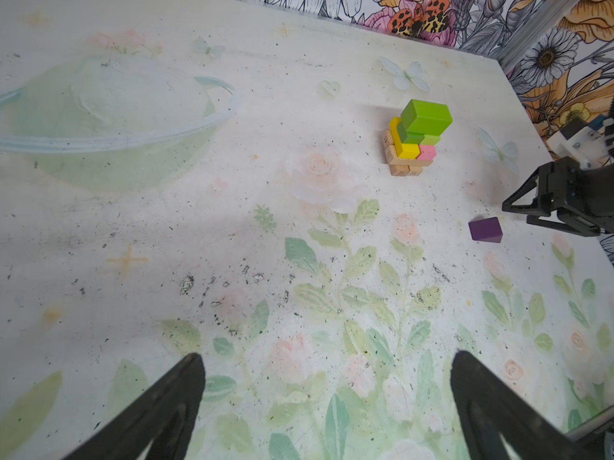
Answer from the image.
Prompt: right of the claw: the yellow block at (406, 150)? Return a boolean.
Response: True

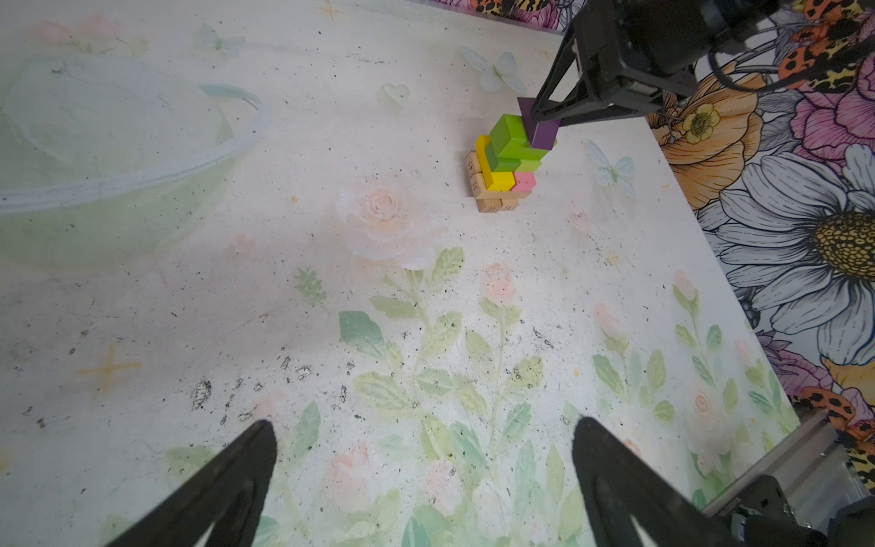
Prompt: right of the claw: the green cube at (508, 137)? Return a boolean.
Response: True

